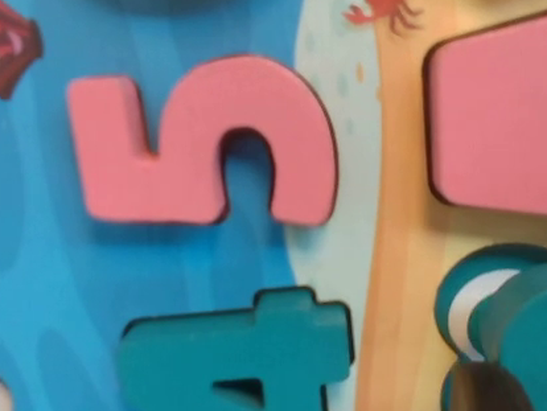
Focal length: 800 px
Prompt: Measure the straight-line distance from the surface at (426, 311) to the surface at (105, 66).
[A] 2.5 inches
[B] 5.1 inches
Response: A

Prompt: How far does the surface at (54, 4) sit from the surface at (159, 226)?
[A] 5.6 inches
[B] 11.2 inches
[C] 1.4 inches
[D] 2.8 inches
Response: C

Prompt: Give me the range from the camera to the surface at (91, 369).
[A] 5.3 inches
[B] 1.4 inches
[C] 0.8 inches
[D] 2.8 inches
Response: A

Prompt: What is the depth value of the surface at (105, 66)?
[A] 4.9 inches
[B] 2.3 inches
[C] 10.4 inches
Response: A

